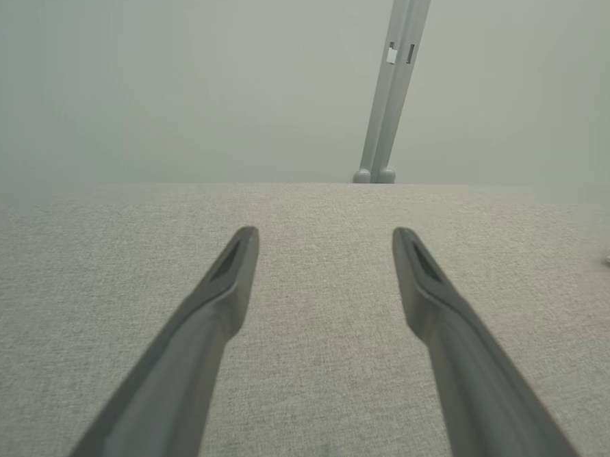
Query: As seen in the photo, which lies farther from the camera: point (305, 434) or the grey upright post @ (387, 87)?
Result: The grey upright post @ (387, 87), by depth.
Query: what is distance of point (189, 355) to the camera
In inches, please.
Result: I'd estimate 2.7 inches.
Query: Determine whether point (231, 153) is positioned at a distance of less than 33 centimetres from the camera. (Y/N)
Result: N
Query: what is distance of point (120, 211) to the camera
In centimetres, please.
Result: About 31.0 centimetres from the camera.
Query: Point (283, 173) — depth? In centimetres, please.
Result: About 71.4 centimetres from the camera.
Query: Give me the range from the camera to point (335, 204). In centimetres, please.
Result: Its depth is about 35.7 centimetres.
